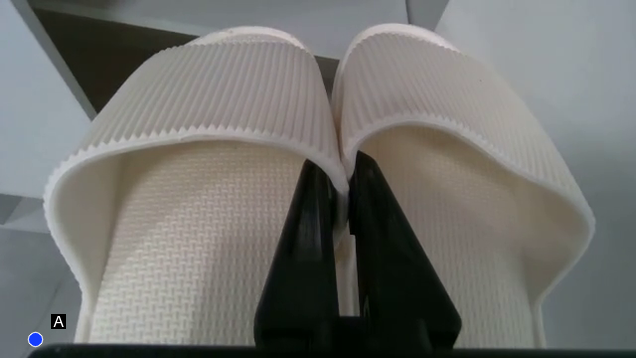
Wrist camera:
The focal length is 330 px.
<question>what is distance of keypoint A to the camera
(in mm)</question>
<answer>391 millimetres</answer>
